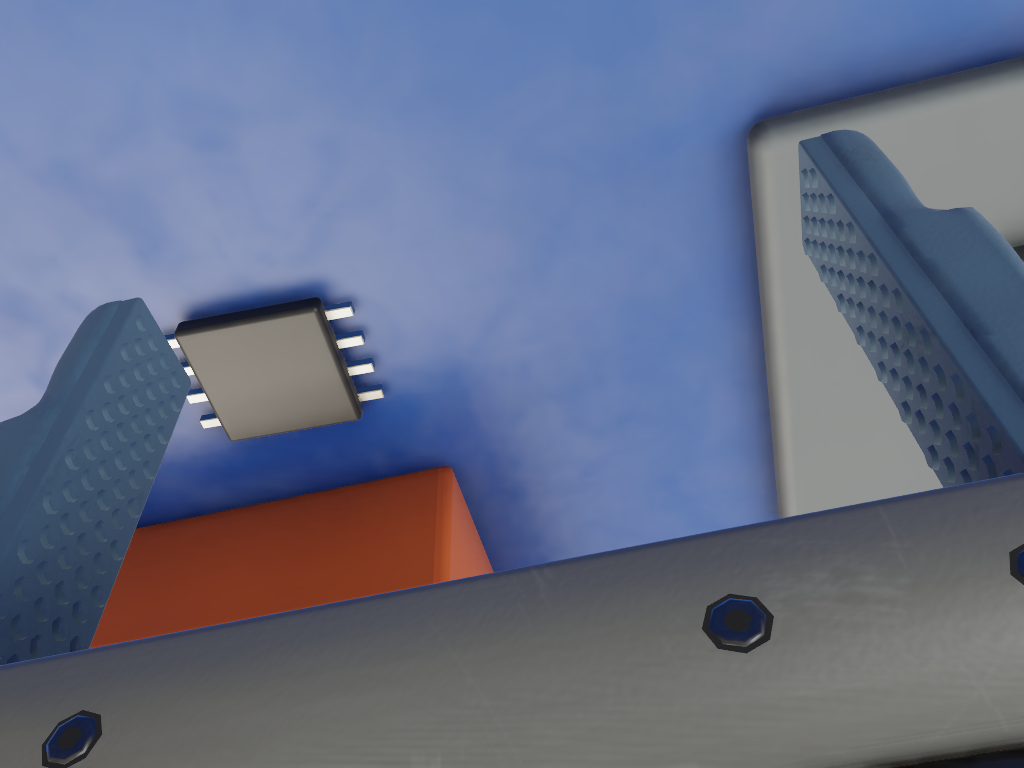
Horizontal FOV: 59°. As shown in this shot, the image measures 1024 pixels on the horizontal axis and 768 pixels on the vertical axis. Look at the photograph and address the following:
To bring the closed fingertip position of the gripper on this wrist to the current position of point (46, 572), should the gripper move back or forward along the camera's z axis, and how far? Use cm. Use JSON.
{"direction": "back", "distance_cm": 3.9}

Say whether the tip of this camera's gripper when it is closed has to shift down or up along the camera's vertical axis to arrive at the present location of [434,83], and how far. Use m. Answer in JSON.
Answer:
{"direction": "up", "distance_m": 0.065}

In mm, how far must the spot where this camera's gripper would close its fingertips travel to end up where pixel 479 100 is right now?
120

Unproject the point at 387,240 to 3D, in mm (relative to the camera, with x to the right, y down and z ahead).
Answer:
(-39, -45, 284)

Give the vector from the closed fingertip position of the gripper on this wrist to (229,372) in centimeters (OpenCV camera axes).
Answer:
(-8.9, 1.5, 15.1)

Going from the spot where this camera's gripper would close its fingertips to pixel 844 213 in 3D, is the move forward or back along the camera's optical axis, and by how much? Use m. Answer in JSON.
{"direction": "back", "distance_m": 0.030}

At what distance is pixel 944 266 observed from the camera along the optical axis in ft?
0.348

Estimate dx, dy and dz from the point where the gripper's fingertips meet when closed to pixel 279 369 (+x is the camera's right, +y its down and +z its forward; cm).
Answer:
(-7.2, 1.4, 15.1)

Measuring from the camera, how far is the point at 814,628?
0.198 ft

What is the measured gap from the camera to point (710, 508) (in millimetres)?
366

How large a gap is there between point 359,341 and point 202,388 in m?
0.057

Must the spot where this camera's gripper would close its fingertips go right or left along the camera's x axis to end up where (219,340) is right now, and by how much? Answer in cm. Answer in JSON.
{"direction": "left", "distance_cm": 8.9}

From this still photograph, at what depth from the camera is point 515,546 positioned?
376mm

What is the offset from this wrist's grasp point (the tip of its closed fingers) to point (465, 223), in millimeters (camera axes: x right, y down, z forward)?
(-7, -31, 128)

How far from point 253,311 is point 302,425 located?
4.7cm

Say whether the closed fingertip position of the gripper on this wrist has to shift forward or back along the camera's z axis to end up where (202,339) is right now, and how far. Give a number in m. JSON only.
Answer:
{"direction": "forward", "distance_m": 0.142}

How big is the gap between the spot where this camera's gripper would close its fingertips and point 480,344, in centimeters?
15.7

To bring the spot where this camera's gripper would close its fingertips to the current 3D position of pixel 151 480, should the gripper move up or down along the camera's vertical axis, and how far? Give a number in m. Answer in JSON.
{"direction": "down", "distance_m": 0.035}

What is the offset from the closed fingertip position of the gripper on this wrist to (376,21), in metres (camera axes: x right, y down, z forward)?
(-0.030, -0.078, 0.089)

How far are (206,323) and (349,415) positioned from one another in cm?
5.8
